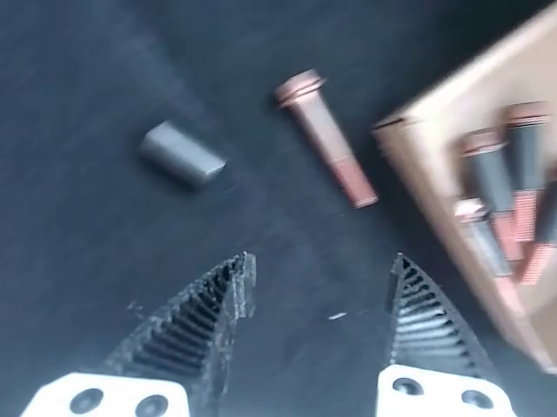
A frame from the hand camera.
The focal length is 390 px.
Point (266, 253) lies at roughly 21 cm from the camera.
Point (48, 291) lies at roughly 20 cm from the camera.
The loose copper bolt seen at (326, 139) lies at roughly 20 cm from the camera.
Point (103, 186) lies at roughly 20 cm from the camera.
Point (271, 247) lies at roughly 21 cm from the camera.
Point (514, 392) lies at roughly 24 cm from the camera.
